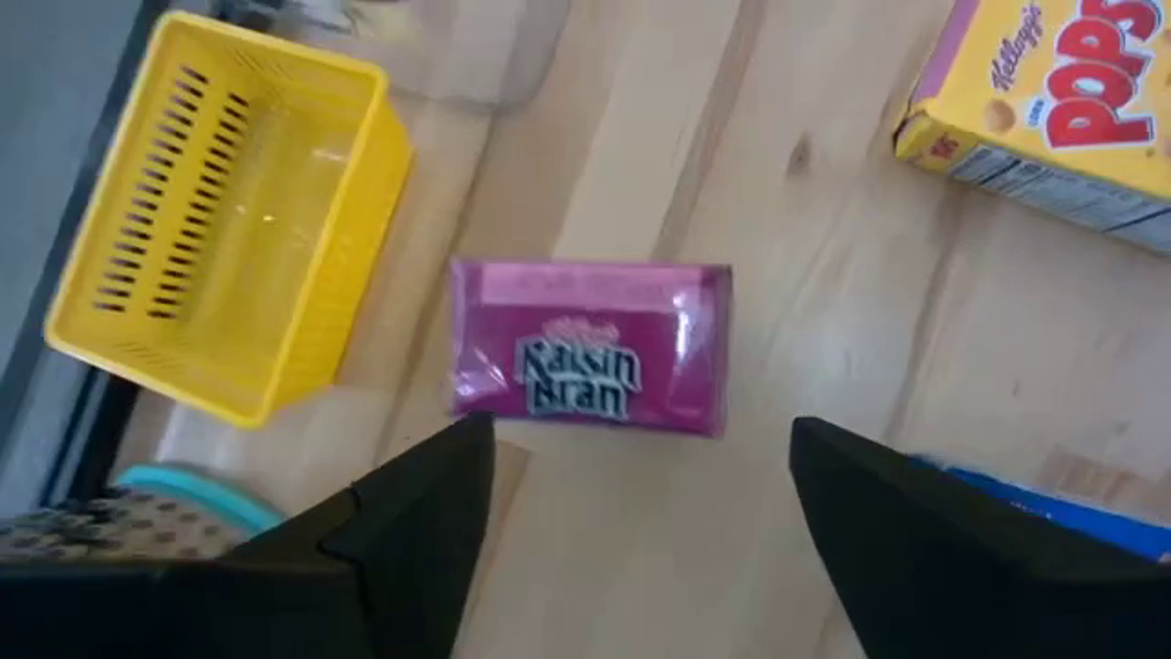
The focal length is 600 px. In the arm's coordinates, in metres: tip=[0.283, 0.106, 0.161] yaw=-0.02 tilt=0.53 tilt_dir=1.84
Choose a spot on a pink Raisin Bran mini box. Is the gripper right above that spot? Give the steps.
Pink Raisin Bran mini box: at (593, 348)
Going straight down, the gripper lands at: (655, 437)
Offset right in the image ~ -0.013 m
Offset up in the image ~ 0.021 m
Image right, in the arm's axes = (cos(yaw), sin(yaw)) = (cos(-0.02), sin(-0.02)) = (1.000, -0.020)
Image up, in the arm's axes = (-sin(yaw), cos(yaw)) = (0.020, 1.000)
Move = offset right * image right + offset up * image up = -0.013 * (1.000, -0.020) + 0.021 * (0.020, 1.000) = (-0.013, 0.021) m
New position = tip + move = (0.283, 0.106) + (-0.013, 0.021) = (0.270, 0.127) m
Distance to move = sqrt((-0.013)**2 + 0.021**2) = 0.025 m
Lined up (within 0.02 m)? 0.025 >= 0.02, so no
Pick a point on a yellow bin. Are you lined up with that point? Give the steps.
Yellow bin: at (220, 209)
Going straight down, the gripper lands at: (655, 437)
Offset right in the image ~ -0.221 m
Offset up in the image ~ 0.110 m
Image right, in the arm's axes = (cos(yaw), sin(yaw)) = (cos(-0.02), sin(-0.02)) = (1.000, -0.020)
Image up, in the arm's axes = (-sin(yaw), cos(yaw)) = (0.020, 1.000)
Move = offset right * image right + offset up * image up = -0.221 * (1.000, -0.020) + 0.110 * (0.020, 1.000) = (-0.219, 0.114) m
New position = tip + move = (0.283, 0.106) + (-0.219, 0.114) = (0.064, 0.220) m
Distance to move = sqrt((-0.219)**2 + 0.114**2) = 0.247 m
Lined up (within 0.02 m)? 0.247 >= 0.02, so no
